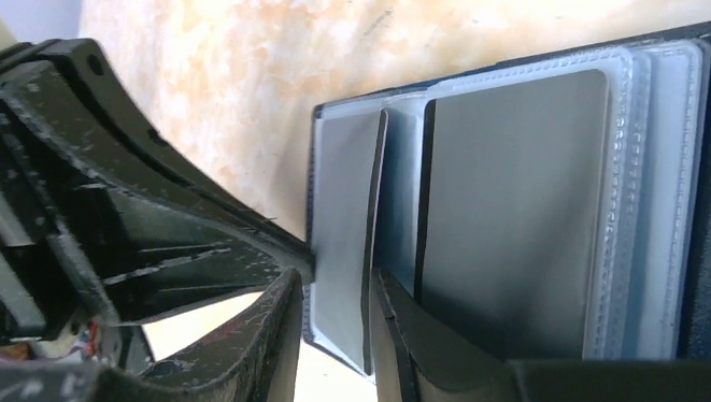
The surface at (550,5) appears at a camera distance of 12.7 centimetres.
The camera is separated from the surface at (461,247) by 13.1 centimetres.
Measured from the camera, the closer of the surface at (324,194) and the surface at (574,191) is the surface at (574,191).
Relative to the camera, the surface at (658,302) sits at a depth of 9.2 centimetres.
The surface at (574,191) and the surface at (26,348) sit about 18.8 centimetres from each other.
Comparing the surface at (440,189) and the surface at (26,348), the smaller distance from the camera belongs to the surface at (440,189).
From the surface at (550,5) to the surface at (324,194) it is 10.1 centimetres.
